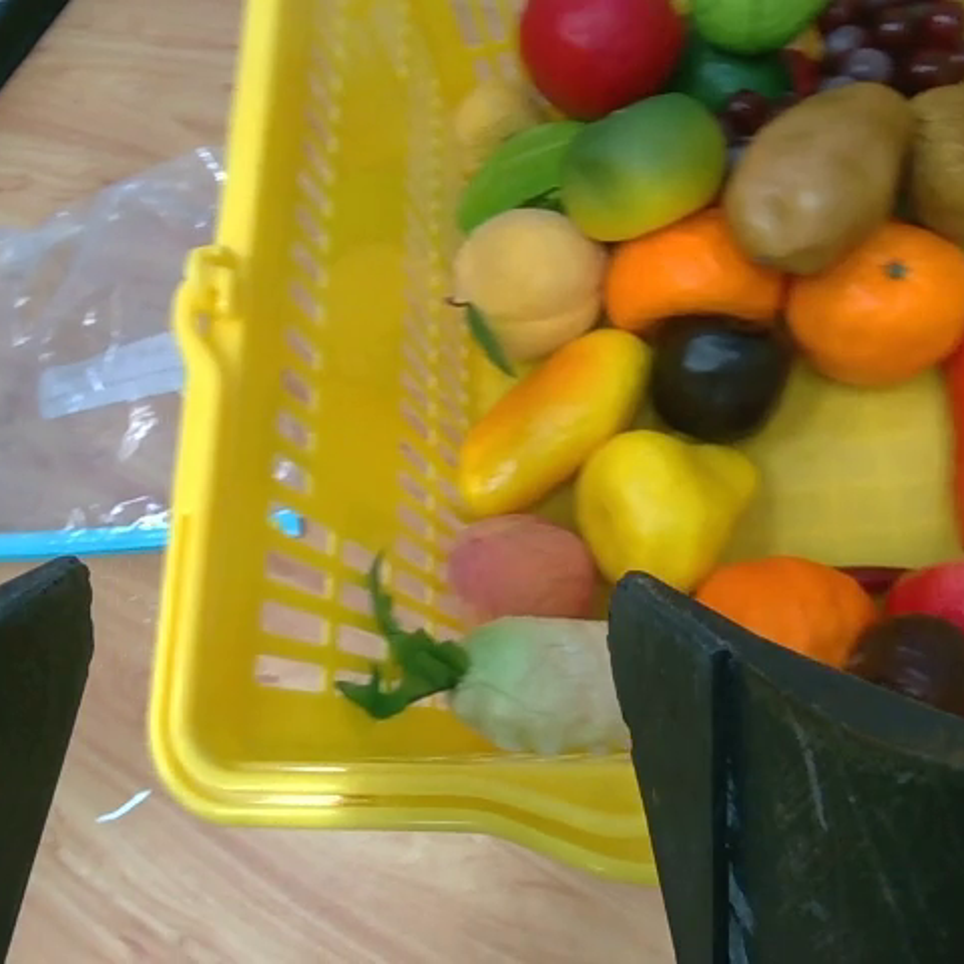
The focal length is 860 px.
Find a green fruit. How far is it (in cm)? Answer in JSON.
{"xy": [643, 165], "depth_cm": 37.9}
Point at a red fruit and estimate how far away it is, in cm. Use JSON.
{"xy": [601, 45], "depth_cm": 40.7}
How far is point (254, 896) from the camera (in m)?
0.424
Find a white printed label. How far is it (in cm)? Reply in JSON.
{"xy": [133, 372], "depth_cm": 57.4}
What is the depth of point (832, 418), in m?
0.410
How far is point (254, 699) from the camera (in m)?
0.231
